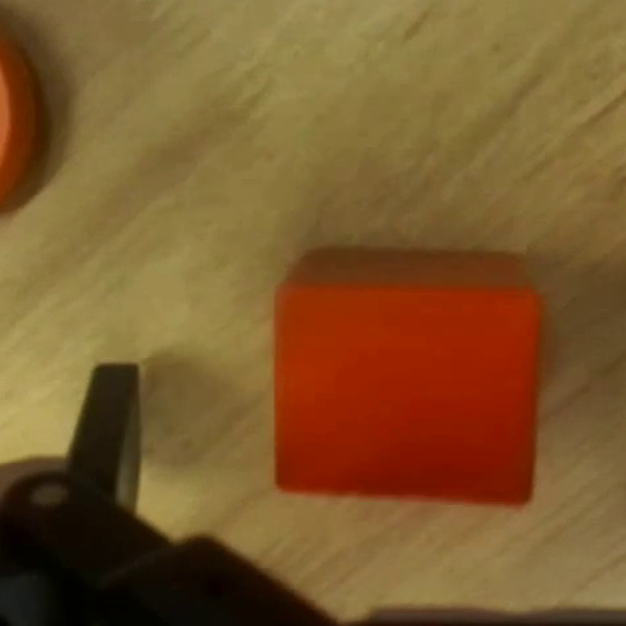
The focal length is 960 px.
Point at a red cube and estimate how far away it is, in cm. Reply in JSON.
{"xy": [407, 392], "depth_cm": 12.1}
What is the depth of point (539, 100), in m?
0.143
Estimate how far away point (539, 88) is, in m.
0.143
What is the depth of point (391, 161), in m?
0.149
